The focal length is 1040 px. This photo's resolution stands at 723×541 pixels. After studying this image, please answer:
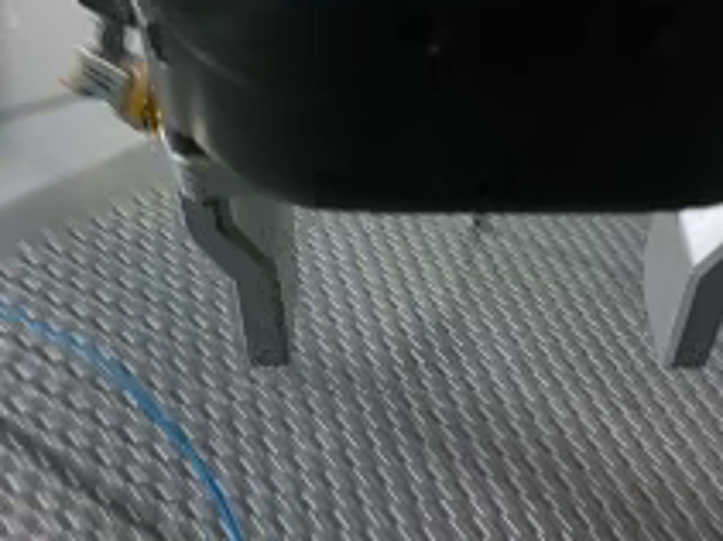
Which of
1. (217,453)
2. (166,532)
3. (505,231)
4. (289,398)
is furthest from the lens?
(505,231)

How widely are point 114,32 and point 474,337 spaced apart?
28.7cm

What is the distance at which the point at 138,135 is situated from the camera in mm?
1892

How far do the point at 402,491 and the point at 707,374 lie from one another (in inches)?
9.32

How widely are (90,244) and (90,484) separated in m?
0.217

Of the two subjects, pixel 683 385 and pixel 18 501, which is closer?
pixel 18 501

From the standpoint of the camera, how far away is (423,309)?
681mm

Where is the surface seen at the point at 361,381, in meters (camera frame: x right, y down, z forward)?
(0.000, 0.066, 0.612)

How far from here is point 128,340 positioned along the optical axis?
618 millimetres

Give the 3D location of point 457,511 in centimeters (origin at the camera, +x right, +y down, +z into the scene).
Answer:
(4.9, 12.4, 53.4)

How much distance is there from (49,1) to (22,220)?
128.7cm

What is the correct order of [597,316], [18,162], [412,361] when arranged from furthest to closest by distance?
[18,162] → [597,316] → [412,361]

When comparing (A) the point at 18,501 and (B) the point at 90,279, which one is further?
(B) the point at 90,279

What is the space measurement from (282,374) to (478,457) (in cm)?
12.4

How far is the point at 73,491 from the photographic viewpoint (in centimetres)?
51.5

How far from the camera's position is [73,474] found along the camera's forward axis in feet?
1.723

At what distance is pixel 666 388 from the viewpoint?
64.1cm

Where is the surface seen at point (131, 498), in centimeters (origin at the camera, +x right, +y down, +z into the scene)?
(-11.3, 11.2, 51.7)

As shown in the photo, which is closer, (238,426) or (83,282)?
(238,426)

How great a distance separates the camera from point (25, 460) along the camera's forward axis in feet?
1.734

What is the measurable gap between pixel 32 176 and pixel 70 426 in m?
1.634

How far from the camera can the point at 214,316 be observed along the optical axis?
646 millimetres

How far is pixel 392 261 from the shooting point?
723 mm
